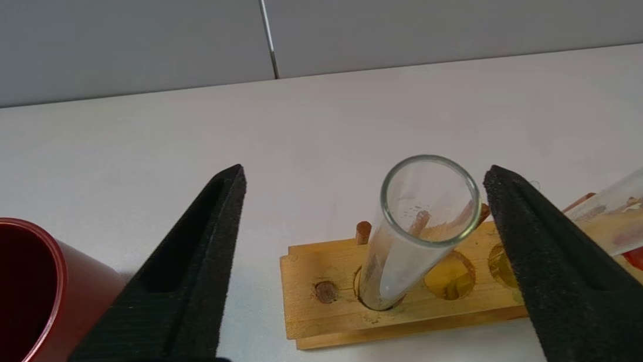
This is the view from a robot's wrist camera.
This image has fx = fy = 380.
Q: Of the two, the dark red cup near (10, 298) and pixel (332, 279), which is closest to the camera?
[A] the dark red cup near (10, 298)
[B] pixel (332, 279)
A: B
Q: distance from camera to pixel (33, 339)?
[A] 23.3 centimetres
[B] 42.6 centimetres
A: A
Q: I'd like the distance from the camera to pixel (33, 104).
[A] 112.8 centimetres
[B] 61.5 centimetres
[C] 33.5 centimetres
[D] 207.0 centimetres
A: C
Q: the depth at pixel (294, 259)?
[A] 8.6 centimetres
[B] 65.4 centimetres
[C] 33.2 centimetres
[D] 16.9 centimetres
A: D
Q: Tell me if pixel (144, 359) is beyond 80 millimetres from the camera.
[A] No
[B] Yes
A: A
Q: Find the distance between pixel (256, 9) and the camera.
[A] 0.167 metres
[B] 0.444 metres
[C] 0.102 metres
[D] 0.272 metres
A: D
